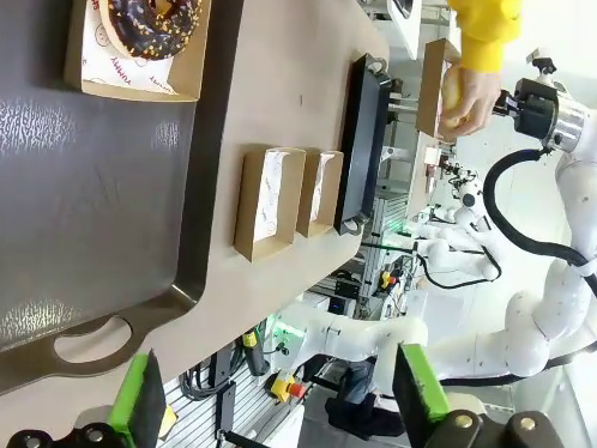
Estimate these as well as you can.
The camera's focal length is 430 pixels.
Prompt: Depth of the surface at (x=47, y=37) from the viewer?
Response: 23.7cm

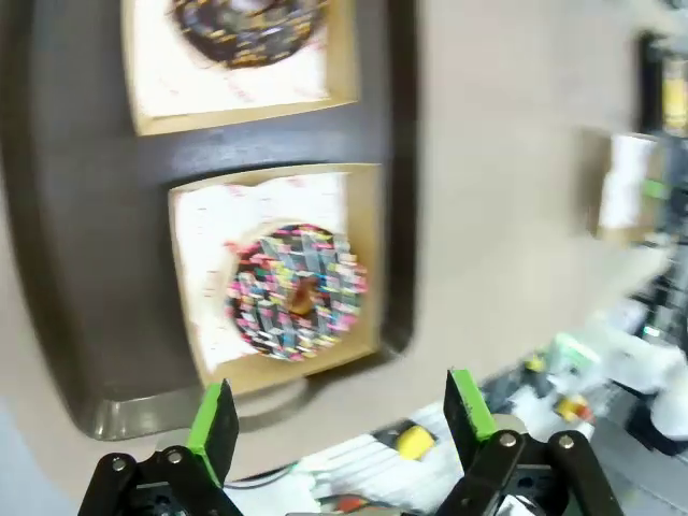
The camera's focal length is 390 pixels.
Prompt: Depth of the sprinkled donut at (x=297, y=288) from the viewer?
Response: 24.6cm

